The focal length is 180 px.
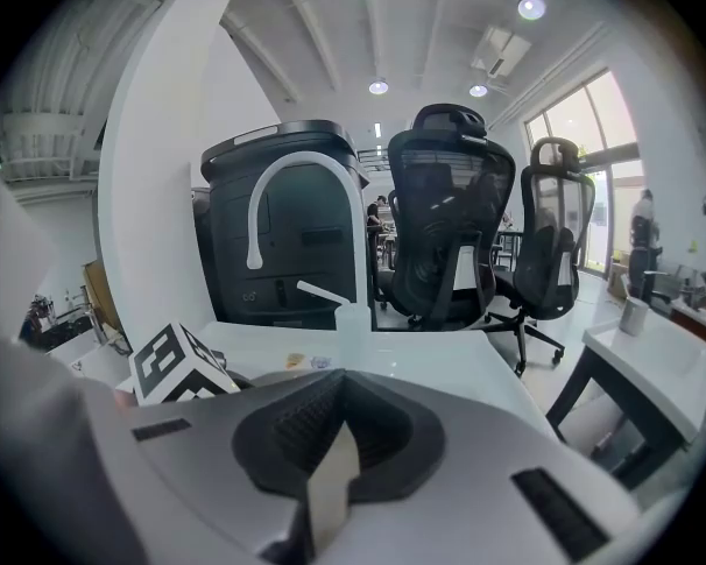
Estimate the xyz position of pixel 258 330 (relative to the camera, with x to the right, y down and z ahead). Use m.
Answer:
(-0.234, 0.118, 0.394)

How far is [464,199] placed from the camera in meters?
0.53

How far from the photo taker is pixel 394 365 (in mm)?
284

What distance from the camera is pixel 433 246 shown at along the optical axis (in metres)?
0.61

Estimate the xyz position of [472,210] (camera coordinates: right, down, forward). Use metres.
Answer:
(0.432, -0.263, 0.544)

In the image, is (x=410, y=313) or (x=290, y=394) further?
(x=410, y=313)

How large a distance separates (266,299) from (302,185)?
0.36 metres

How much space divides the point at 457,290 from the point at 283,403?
682mm

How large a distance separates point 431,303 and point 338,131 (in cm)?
63.1

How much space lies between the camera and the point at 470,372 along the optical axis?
243 mm

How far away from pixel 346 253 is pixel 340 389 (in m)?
0.44

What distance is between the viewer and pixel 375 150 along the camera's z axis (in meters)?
4.59

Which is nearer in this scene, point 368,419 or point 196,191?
point 368,419

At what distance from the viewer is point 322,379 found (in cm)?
9.0

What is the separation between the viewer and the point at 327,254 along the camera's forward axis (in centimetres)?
49.6

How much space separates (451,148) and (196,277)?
88.2 centimetres

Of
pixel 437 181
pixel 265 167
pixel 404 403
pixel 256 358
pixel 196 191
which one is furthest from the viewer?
pixel 196 191

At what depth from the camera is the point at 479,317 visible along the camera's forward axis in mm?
639

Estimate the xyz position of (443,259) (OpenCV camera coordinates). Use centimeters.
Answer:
(33.4, -8.7, 60.9)

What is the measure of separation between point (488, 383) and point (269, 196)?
642 mm

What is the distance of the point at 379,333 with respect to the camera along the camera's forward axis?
1.154 feet

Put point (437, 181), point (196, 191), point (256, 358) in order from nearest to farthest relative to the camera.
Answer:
point (256, 358)
point (437, 181)
point (196, 191)
